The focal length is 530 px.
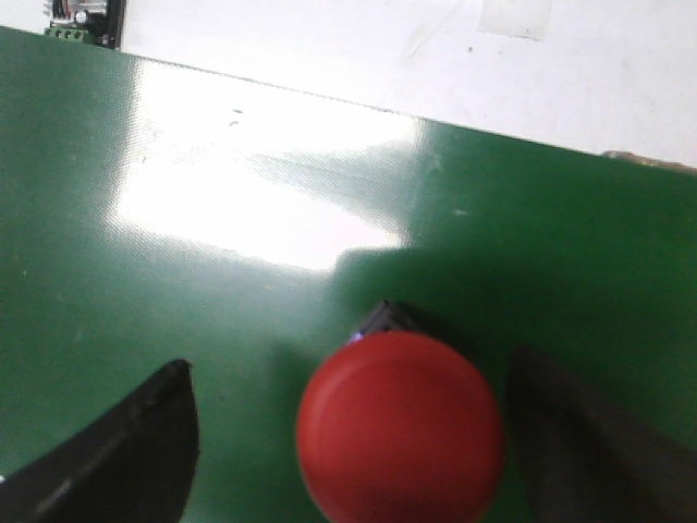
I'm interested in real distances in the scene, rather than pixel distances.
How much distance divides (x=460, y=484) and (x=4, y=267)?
6.48 inches

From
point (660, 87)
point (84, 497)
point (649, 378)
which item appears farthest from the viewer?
point (660, 87)

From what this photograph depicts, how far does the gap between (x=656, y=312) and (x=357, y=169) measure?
100mm

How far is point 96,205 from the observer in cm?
17.9

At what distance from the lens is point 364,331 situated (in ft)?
0.525

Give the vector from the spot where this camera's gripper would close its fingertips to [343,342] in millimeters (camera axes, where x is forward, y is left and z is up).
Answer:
(52, 3, 3)

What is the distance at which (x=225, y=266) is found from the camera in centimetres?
17.3

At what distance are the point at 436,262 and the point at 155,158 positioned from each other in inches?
3.88

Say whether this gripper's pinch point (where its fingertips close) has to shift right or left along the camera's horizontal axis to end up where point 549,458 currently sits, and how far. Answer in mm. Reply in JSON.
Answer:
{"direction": "right", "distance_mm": 35}

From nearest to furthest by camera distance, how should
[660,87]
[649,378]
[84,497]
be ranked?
[84,497], [649,378], [660,87]

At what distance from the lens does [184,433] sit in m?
0.107

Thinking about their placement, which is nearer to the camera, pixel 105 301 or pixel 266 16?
pixel 105 301

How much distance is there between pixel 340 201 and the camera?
0.171 m

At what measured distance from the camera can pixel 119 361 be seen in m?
0.175

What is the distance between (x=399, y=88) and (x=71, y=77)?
0.433 feet

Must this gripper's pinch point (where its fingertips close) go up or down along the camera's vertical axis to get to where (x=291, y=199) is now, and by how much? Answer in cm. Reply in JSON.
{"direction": "up", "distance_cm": 4.8}

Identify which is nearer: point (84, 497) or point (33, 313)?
point (84, 497)

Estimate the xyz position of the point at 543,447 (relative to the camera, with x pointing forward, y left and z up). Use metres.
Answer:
(0.098, -0.035, -0.036)

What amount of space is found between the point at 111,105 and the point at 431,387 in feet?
0.478

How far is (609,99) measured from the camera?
234 millimetres

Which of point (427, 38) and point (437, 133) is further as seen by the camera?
point (427, 38)

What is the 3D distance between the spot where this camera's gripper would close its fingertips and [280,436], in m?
0.062

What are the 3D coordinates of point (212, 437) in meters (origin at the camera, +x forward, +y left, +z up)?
(0.171, 0.044, -0.059)

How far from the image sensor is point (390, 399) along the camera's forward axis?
0.324ft

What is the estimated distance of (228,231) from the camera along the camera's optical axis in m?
0.174

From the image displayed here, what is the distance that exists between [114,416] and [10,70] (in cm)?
15.3

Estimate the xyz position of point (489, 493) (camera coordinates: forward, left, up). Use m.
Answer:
(0.095, -0.024, -0.043)
